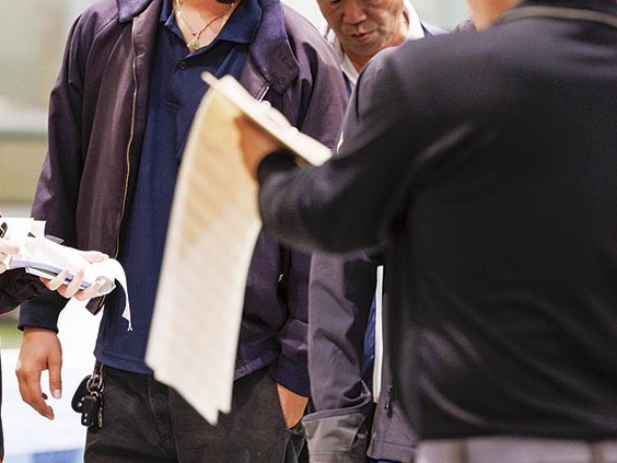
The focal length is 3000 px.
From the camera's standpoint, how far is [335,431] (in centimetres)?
506

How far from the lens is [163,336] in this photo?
385 cm

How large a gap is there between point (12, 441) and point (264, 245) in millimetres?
5196

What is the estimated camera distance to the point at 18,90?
17.5 metres

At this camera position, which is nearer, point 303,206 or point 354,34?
point 303,206

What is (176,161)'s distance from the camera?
5939mm

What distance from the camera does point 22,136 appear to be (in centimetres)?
1698

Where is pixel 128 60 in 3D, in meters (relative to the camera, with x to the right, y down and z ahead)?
(-0.36, -0.34, 6.02)

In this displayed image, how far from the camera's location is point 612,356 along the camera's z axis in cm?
351

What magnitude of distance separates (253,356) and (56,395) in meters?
0.51

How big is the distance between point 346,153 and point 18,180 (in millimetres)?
13509

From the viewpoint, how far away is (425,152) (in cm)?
349

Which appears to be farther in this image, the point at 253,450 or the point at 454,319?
the point at 253,450

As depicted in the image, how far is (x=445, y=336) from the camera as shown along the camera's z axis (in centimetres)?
354

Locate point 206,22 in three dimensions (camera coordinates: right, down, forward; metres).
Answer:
(-0.21, -0.42, 6.09)

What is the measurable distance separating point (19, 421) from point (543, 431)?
773cm

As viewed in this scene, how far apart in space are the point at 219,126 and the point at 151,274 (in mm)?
2041

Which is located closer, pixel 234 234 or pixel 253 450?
pixel 234 234

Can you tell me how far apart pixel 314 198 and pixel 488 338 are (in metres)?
0.31

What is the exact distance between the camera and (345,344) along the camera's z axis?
16.5 ft

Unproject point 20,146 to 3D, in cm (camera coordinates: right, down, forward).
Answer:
(-164, -48, 1701)
